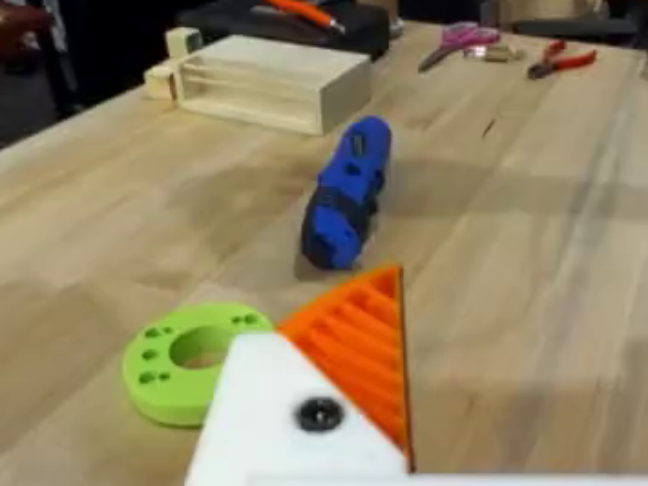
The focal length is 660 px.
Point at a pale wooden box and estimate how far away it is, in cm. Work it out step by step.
Pixel: (250, 79)
Edges: (178, 70), (368, 99)
Span in pixels = sqrt((368 - 178)^2 + (99 - 70)^2) = 192 px
True span ≈ 21.1 cm
Distance = focal length * true span / span in pixels = 660 * 21.1 / 192 = 72.5 cm
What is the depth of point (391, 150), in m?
0.65
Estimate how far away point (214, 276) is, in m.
0.48
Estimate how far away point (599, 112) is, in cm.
73.4
